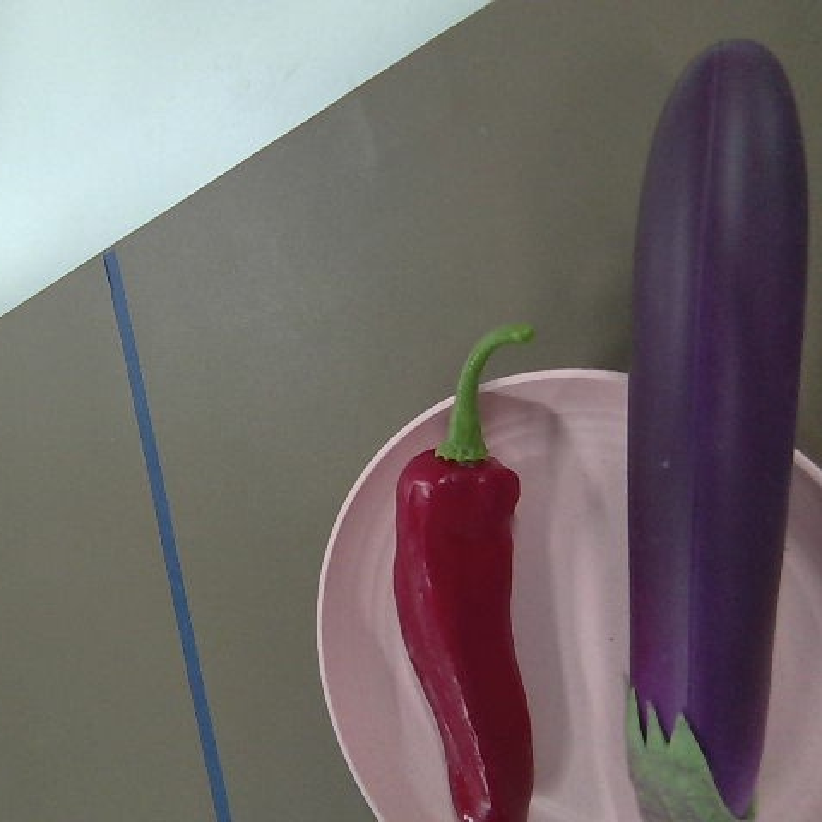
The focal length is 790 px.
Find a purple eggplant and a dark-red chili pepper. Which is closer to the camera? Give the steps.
Purple eggplant: pixel (720, 256), depth ≈ 19.3 cm
Dark-red chili pepper: pixel (458, 492), depth ≈ 26.9 cm
Comparison: 19.3 < 26.9
Closer to the camera: purple eggplant
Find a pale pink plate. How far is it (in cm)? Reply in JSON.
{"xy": [555, 423], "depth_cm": 28.0}
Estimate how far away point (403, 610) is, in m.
0.28
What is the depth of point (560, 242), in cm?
28.8
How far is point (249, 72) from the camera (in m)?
0.51
